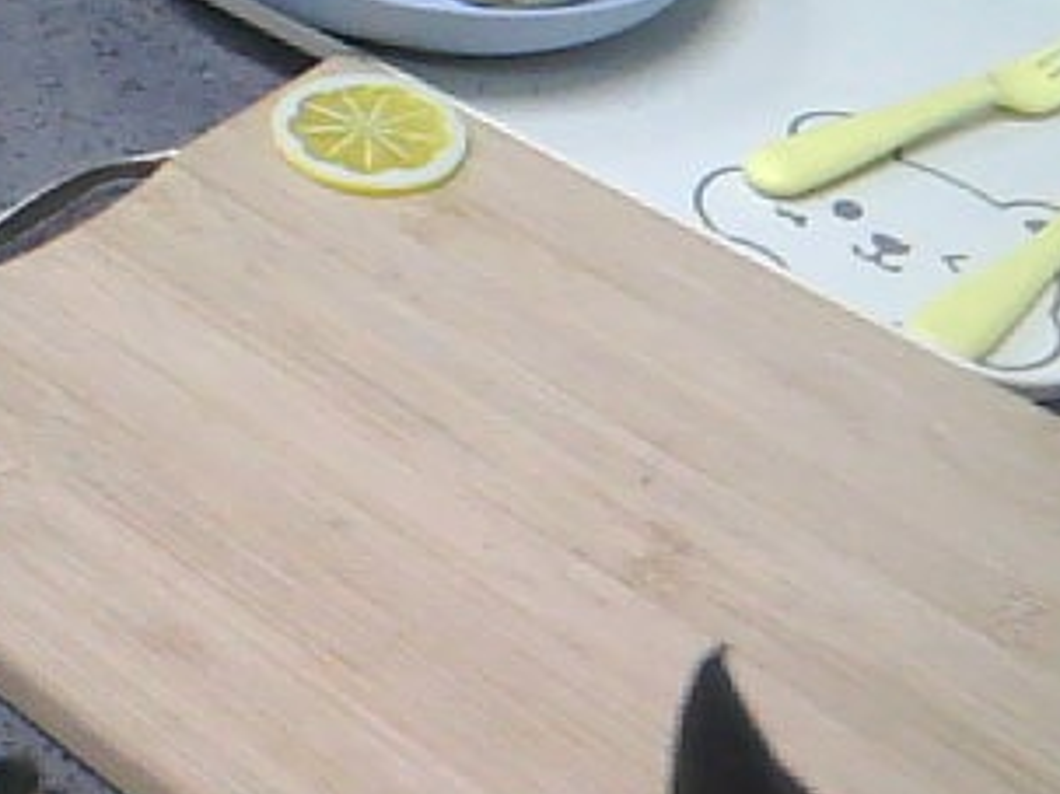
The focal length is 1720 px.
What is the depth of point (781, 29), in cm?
60.6
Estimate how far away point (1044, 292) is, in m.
0.509
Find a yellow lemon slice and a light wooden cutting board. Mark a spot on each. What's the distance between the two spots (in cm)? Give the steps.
Yellow lemon slice: at (369, 134), depth ≈ 50.2 cm
Light wooden cutting board: at (348, 512), depth ≈ 39.9 cm
Difference across the image ≈ 10.4 cm
Depth difference = 50.2 - 39.9 = 10.3 cm
Distance = sqrt(difference across the image^2 + depth difference^2) = sqrt(10.4^2 + 10.3^2) = 14.6 cm
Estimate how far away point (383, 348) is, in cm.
44.2
